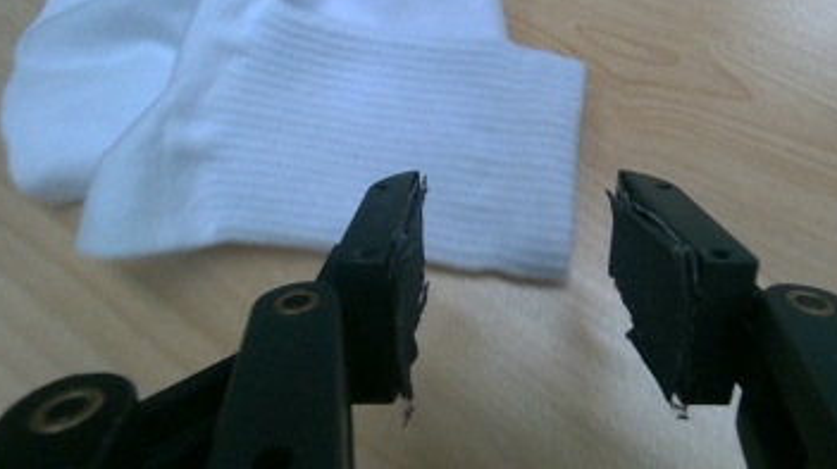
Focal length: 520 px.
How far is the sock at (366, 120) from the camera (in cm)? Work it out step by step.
Real size ≈ 13.4 cm
Edges: (147, 110), (576, 131)
Size in pixels = √((576 - 147)² + (131 - 110)²) = 430 px
Distance = focal length × real size / size in pixels = 520 × 13.4 / 430 = 16.2 cm
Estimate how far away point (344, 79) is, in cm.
16.7
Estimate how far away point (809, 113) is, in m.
0.163
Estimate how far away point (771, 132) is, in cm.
16.1
